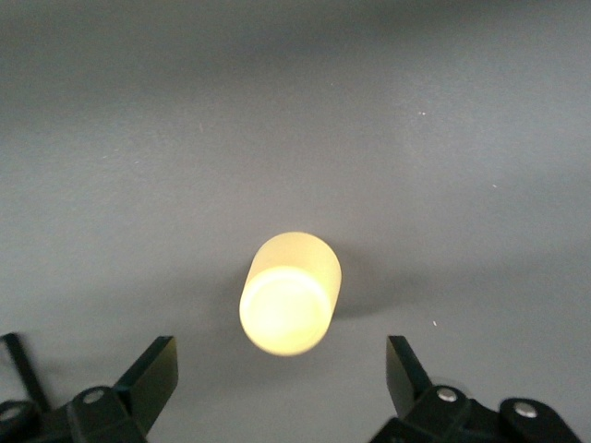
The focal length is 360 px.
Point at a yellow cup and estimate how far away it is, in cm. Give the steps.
Pixel: (290, 294)
Edges: (246, 281), (334, 306)
Span in pixels = √((334 − 246)² + (306 − 281)²) = 91 px
Real span ≈ 5.7 cm
Depth = focal length × real span / span in pixels = 360 × 5.7 / 91 = 22.5 cm
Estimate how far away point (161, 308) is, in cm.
30.7
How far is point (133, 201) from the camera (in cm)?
29.7
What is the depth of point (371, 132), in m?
0.281
